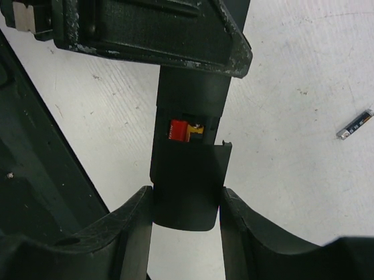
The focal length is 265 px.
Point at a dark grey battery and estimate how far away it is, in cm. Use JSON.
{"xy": [354, 124], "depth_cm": 29.2}
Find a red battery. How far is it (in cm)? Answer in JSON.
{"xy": [178, 129], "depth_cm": 14.9}
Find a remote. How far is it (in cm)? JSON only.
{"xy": [192, 93], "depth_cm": 13.8}
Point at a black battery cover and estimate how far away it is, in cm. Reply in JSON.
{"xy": [189, 187], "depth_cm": 13.9}
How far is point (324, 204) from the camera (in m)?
0.327
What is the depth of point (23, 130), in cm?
29.8
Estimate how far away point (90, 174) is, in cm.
31.4
